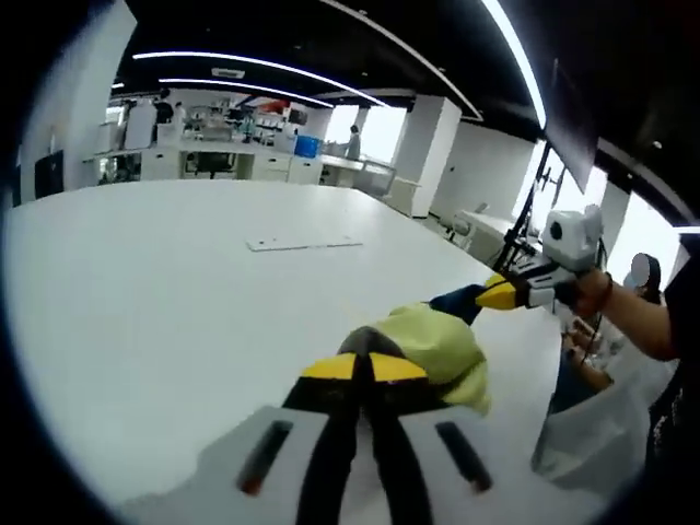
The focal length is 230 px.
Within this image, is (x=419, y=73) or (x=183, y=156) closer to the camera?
(x=183, y=156)

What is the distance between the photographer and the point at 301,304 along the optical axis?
0.339 m

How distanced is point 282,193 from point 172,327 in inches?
28.15

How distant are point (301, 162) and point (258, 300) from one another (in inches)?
91.05

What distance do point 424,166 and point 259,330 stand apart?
450.3 centimetres

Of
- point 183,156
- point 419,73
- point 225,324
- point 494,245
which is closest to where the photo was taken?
point 225,324

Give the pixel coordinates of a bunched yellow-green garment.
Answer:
(435, 348)

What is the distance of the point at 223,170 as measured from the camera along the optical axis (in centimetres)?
260.9

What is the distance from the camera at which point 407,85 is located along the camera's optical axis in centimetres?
390.4

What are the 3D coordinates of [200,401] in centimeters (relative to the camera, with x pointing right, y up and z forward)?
(-15.7, -14.3, 15.2)

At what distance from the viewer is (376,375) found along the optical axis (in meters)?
0.093

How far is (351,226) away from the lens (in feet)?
2.333

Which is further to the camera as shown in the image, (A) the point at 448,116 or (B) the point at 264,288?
(A) the point at 448,116

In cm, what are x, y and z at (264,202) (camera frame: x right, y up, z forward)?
(-31.1, 17.6, 68.8)

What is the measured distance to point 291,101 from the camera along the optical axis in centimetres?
581.7

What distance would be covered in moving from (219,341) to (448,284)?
0.507 meters

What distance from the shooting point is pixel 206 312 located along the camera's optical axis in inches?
10.06

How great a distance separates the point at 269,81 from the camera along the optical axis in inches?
191.31
